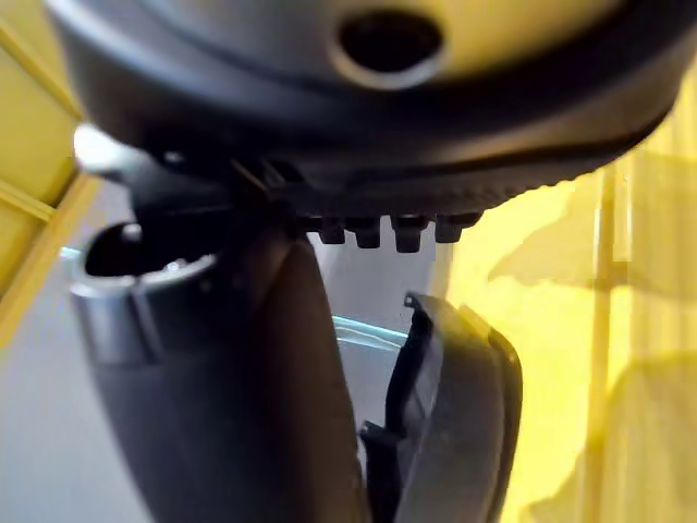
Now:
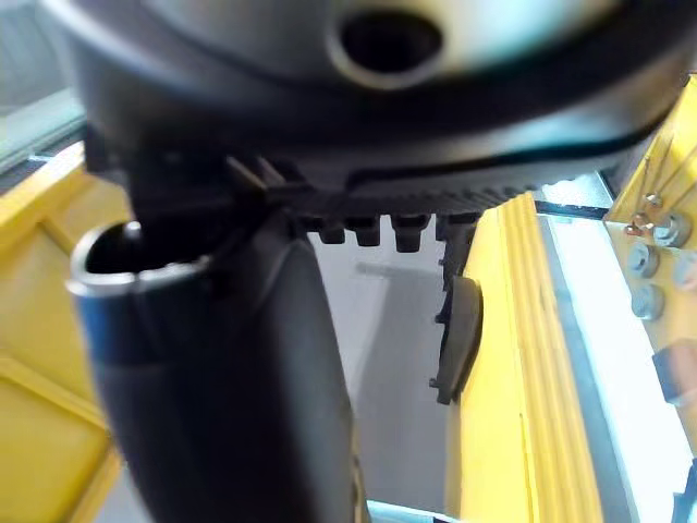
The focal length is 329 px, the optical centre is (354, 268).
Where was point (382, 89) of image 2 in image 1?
moved
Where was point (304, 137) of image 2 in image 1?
on the gripper
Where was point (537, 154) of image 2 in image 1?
on the gripper
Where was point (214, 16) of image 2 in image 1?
on the gripper
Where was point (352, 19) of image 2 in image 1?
on the gripper
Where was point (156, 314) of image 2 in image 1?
on the gripper
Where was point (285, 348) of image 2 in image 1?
on the gripper
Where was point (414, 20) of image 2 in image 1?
on the gripper
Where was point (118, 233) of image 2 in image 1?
on the gripper
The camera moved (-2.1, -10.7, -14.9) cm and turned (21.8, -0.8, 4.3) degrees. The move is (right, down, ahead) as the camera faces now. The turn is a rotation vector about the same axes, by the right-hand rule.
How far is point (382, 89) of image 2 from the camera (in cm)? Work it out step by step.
Match in image 1: it moved, so can't triangulate
Estimated depth: about 4.5 cm
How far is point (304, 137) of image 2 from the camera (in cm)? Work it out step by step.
Match in image 1: it moves with the camera, so can't triangulate
Estimated depth: about 4.8 cm
